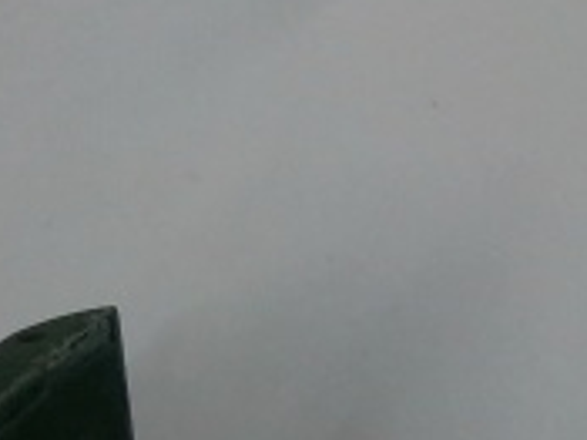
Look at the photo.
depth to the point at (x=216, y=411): 0.135 metres
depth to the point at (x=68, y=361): 0.082 metres
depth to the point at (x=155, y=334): 0.147 metres
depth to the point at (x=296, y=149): 0.174 metres
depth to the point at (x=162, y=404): 0.137 metres
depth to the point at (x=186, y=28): 0.206 metres
